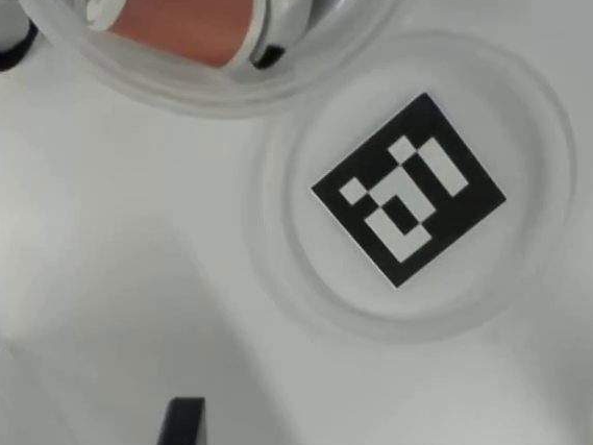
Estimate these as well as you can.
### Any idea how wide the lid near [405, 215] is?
roughly 4.9 in

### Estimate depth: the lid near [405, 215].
Depth: 11.9 in.

